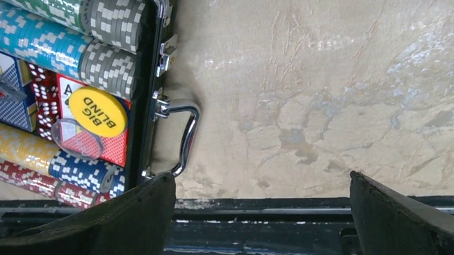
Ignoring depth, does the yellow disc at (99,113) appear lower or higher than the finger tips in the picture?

higher

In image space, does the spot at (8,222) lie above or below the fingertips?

below

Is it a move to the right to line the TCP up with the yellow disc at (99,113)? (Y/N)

N

